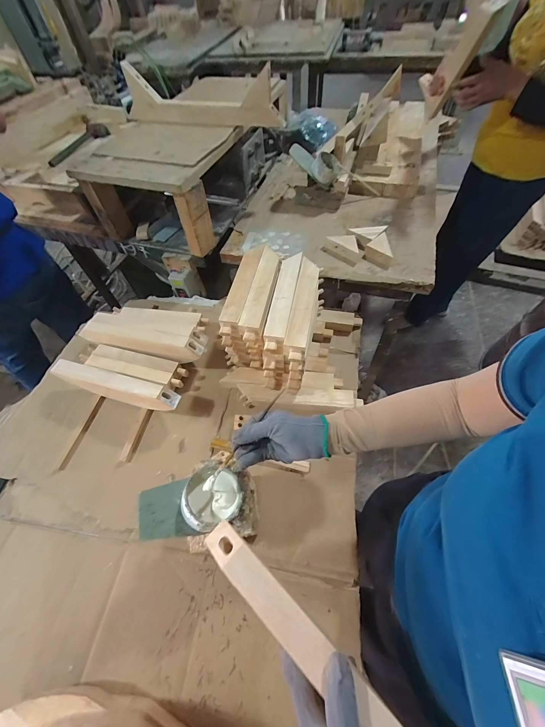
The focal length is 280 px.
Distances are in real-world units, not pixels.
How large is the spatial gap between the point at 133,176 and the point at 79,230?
0.401 metres

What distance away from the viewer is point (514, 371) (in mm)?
258

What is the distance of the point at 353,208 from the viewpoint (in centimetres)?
95.0

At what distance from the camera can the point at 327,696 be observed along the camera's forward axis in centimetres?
23.0

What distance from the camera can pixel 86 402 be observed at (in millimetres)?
707

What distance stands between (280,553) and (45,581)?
1.428 ft

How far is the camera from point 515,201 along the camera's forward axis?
3.593 ft

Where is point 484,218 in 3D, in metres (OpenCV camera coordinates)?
(0.871, -0.594, 1.160)

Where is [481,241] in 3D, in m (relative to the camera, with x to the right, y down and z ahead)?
(0.918, -0.535, 1.241)

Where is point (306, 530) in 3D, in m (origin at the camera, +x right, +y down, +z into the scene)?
(0.064, 0.314, 0.532)

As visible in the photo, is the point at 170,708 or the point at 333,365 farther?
the point at 333,365

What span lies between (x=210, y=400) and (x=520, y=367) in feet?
1.897

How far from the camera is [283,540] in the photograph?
0.521 m

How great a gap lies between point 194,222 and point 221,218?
299 millimetres

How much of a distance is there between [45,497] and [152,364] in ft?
1.155

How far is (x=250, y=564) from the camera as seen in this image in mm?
282

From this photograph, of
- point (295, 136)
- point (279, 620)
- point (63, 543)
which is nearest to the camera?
point (279, 620)

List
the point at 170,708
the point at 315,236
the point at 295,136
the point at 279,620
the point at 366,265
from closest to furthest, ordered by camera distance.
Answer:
the point at 279,620 → the point at 170,708 → the point at 366,265 → the point at 315,236 → the point at 295,136

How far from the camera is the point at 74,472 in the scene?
2.028ft

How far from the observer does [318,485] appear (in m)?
0.570

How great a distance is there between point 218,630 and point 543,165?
1.648 metres

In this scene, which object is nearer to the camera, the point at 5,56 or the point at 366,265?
the point at 366,265
